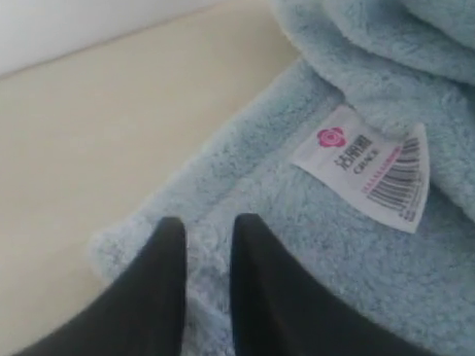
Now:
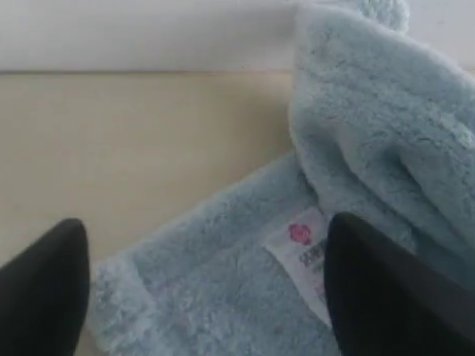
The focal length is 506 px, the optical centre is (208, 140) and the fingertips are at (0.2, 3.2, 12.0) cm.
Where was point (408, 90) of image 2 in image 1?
out of view
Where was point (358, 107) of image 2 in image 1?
out of view
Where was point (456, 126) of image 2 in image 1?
out of view
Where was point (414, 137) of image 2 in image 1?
out of view
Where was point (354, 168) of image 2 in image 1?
[356, 40]
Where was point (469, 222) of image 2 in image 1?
out of view
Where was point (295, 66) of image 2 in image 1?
out of view
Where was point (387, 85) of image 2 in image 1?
out of view
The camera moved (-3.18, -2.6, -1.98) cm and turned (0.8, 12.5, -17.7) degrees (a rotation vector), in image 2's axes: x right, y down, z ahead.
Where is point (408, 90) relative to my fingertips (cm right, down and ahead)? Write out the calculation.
Match in image 1: out of view, so can't triangulate
Depth ≈ 15.1 cm
Right of the camera = (x - centre x) × depth / focal length = (408 - 208) × 15.1 / 506 = 6.0 cm
Down from the camera = (y - centre y) × depth / focal length = (90 - 140) × 15.1 / 506 = -1.5 cm
From the fingertips = (right, down, depth) - fingertips = (6.0, -1.5, 15.1) - (0.2, 3.2, 12.0) = (5.8, -4.7, 3.1) cm
Would closing now pinch that exact spot? no
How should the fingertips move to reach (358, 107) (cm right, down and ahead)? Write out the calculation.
Match in image 1: out of view, so can't triangulate
Depth ≈ 15.8 cm
Right of the camera = (x - centre x) × depth / focal length = (358 - 208) × 15.8 / 506 = 4.7 cm
Down from the camera = (y - centre y) × depth / focal length = (107 - 140) × 15.8 / 506 = -1.0 cm
From the fingertips = (right, down, depth) - fingertips = (4.7, -1.0, 15.8) - (0.2, 3.2, 12.0) = (4.5, -4.2, 3.8) cm
Would closing now pinch that exact spot? no
